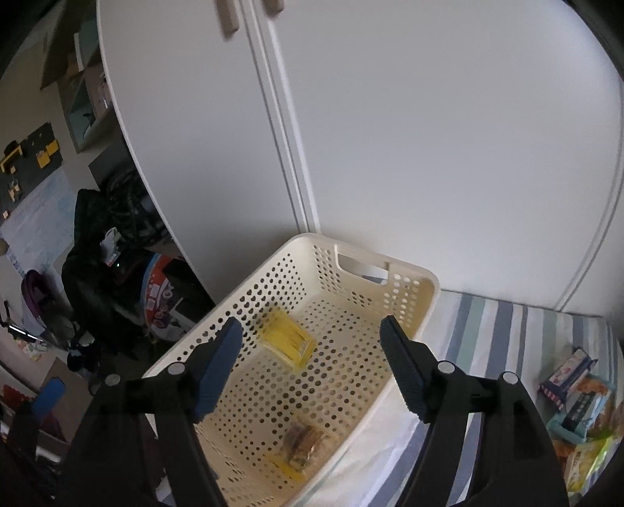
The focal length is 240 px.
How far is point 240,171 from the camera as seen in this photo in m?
0.331

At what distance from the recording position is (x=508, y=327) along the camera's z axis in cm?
24.1

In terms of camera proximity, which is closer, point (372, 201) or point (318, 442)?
point (318, 442)

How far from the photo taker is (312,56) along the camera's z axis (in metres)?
0.181

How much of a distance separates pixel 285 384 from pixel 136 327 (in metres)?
1.079

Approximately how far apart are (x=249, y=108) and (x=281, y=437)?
39.3 centimetres

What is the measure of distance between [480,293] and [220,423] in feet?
1.300

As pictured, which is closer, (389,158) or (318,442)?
(318,442)

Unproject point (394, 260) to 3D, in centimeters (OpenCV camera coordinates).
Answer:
(8.8, 0.3, 24.0)

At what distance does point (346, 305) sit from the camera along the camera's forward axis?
33.3cm

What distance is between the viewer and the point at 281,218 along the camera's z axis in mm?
363

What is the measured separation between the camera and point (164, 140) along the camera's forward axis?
0.348 meters

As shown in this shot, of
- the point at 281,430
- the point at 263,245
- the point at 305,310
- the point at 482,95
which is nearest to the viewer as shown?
the point at 482,95

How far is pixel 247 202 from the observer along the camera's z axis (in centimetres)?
37.1

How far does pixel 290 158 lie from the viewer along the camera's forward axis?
28.4cm

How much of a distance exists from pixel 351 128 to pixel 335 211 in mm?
116

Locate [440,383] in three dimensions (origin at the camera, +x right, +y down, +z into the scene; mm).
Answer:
(44, 43, 65)

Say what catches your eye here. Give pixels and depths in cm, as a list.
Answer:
- yellow snack packet (287, 337): 29.8 cm
- cream perforated basket (406, 312): 26.3 cm
